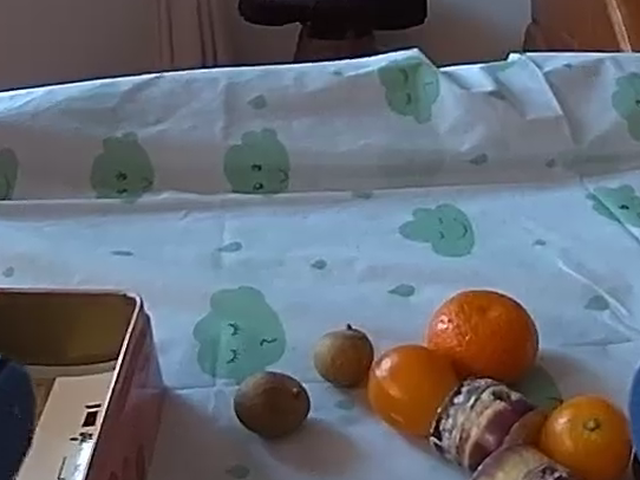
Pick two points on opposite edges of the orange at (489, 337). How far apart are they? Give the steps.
Actual size ≈ 4.4 cm
Edges: (446, 300), (527, 370)
Size in pixels = sqrt((527 - 446)^2 + (370 - 300)^2) = 107 px
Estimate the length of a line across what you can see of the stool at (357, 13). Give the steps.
Actual size ≈ 55.4 cm
Edges: (244, 18), (427, 10)
Size in pixels = sqrt((427 - 244)^2 + (18 - 10)^2) = 183 px
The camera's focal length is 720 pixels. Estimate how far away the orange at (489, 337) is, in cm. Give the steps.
Depth = focal length * actual size / size in pixels = 720 * 4.4 / 107 = 29.6 cm
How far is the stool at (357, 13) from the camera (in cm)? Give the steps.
Depth = focal length * actual size / size in pixels = 720 * 55.4 / 183 = 218.0 cm
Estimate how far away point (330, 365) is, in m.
0.289
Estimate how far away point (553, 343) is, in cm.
31.1
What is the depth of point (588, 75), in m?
0.522
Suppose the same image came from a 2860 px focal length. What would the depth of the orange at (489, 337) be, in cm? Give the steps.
Depth = focal length * actual size / size in pixels = 2860 * 4.4 / 107 = 117.6 cm
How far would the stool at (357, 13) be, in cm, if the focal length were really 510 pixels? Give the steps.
Depth = focal length * actual size / size in pixels = 510 * 55.4 / 183 = 154.4 cm
